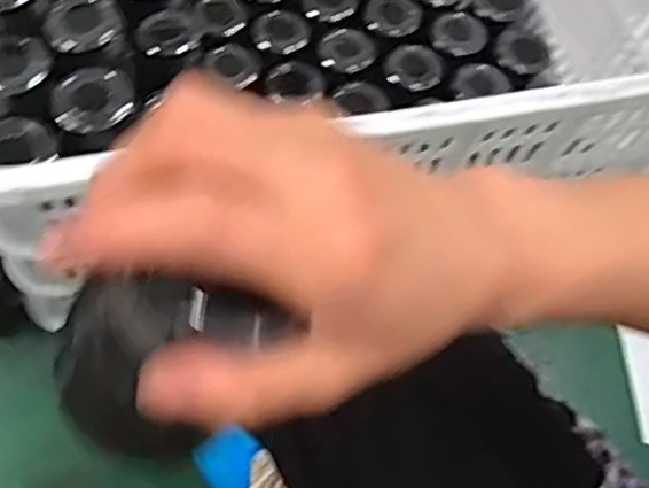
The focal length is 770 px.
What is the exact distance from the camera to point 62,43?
22.32 inches

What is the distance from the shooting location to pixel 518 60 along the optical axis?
84.3 cm

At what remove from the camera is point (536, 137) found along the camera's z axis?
24.05 inches

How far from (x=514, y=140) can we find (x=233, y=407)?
1.501 ft

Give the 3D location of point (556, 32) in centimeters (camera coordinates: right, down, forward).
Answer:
(24.3, -22.8, 86.0)

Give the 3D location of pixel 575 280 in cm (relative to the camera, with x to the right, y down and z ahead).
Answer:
(8.0, 1.1, 27.1)

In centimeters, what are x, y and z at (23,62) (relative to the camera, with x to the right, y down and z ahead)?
(-22.7, -13.7, 54.5)

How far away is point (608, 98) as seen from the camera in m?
0.56

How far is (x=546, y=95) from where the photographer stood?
550mm

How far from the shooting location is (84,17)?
0.57 metres

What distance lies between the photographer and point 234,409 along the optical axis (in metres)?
0.20

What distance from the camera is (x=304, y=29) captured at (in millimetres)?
839

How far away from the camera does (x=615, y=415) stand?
81.8 cm
